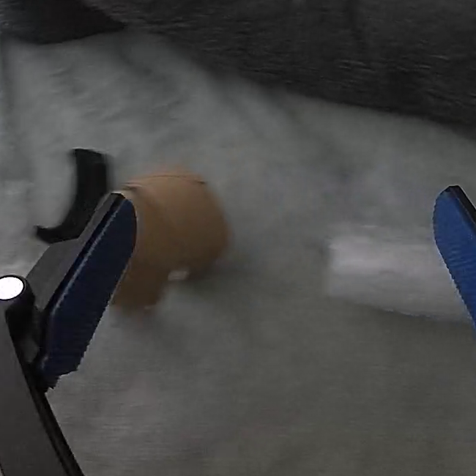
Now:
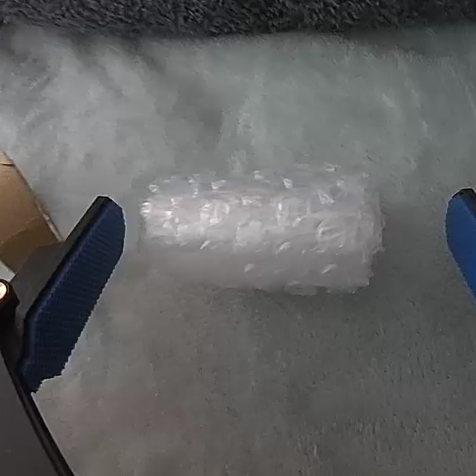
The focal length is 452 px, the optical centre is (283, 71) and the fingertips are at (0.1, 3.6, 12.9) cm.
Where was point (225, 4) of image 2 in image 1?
[378, 85]
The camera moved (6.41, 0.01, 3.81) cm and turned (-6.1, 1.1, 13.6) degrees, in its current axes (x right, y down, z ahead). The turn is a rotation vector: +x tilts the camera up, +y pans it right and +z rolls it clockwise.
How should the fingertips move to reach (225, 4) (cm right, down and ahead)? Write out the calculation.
In image 1: (378, 85)
Lens distortion: small
Without the rotation = (378, 85) rotated by (6.1, -1.1, -13.6) degrees = (364, 16)
Shift in x = 364 - 225 = 139 px
Pixels from centre = 364 - 283 = 81 px
Depth = (focal length · move right - pixels from centre · move ahead) / shift = (452 · 6.41 - 81 · 3.81) / 139 = (2897.32 - 308.61) / 139 = 2588.71 / 139 = 18.6 cm
Right of the camera = (x - centre x) · depth / focal length = (225 - 283) · 18.6 / 452 = -2.4 cm
Down from the camera = (y - centre y) · depth / focal length = (4 - 71) · 18.6 / 452 = -2.8 cm
Offset = (right, down, depth) - fingertips = (-2.4, -2.8, 18.6) - (0.1, 3.6, 12.9) = (-2.5, -6.4, 5.7) cm
Would the fingertips close on that exact spot? no
